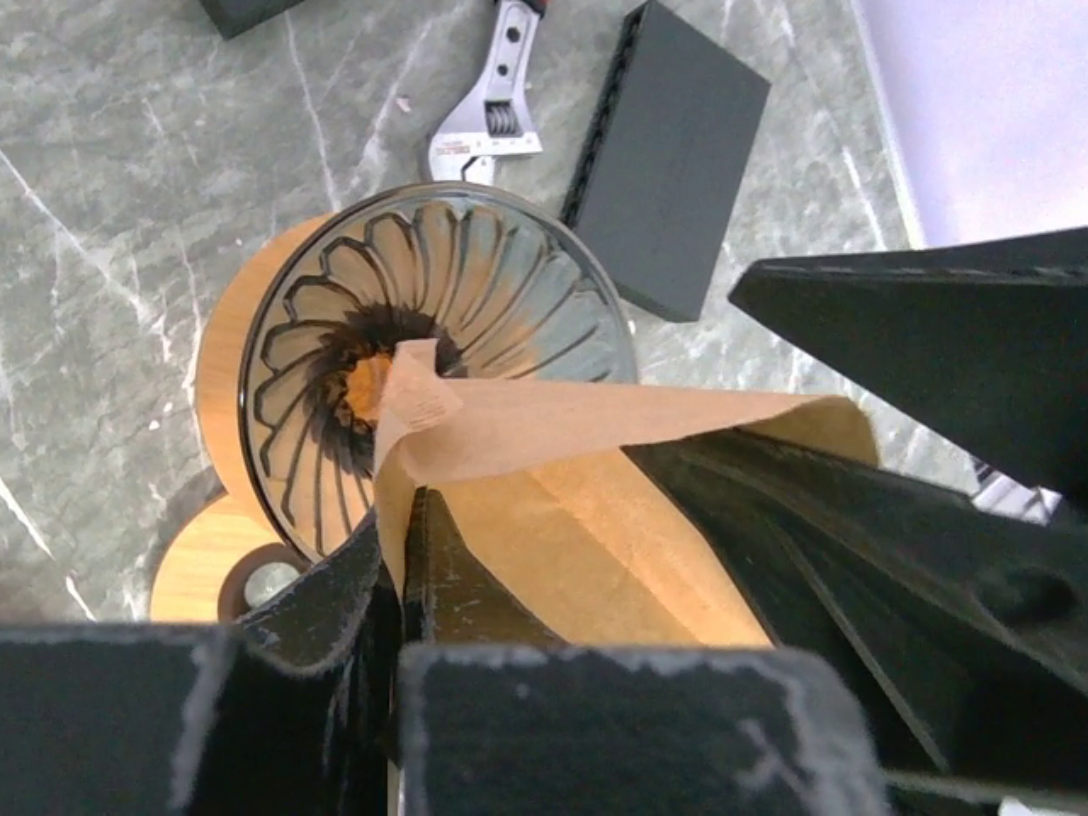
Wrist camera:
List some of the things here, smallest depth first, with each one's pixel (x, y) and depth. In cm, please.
adjustable wrench: [492, 121]; 39.3 cm
black box: [663, 158]; 42.7 cm

